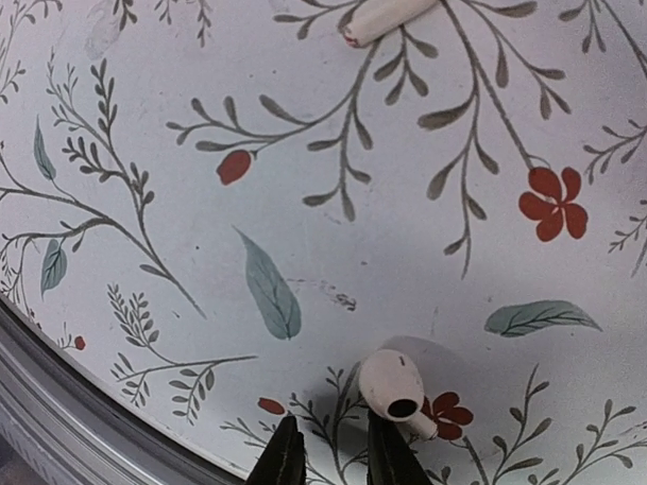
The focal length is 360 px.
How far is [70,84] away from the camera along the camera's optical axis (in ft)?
0.325

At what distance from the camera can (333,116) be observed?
3.14 inches

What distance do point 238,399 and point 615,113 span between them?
0.427 ft

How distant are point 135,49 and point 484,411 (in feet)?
0.477

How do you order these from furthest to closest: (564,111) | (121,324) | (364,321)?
(121,324) → (364,321) → (564,111)

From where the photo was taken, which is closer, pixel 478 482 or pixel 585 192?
pixel 585 192

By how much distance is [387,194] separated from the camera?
8.0 cm

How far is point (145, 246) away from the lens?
10.1 centimetres

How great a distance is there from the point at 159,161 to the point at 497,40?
92 mm

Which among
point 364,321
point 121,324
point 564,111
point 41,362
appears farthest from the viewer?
point 41,362

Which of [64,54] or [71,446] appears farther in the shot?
[71,446]

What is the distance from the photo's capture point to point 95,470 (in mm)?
148

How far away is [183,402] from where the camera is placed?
0.111 metres

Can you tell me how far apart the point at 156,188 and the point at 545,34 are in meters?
0.109

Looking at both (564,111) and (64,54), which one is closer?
(564,111)

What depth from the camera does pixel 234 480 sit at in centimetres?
13.2

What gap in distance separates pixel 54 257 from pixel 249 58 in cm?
10.8

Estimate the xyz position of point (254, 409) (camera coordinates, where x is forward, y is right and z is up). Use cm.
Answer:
(10.3, -2.2, -5.1)

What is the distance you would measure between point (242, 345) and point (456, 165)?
7.4cm

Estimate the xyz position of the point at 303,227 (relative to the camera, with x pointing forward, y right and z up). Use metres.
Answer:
(0.087, -0.005, 0.004)

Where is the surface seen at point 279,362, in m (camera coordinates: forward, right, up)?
(0.097, -0.012, -0.033)

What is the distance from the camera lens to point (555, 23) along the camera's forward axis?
0.061 metres

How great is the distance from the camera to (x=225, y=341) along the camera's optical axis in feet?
0.328
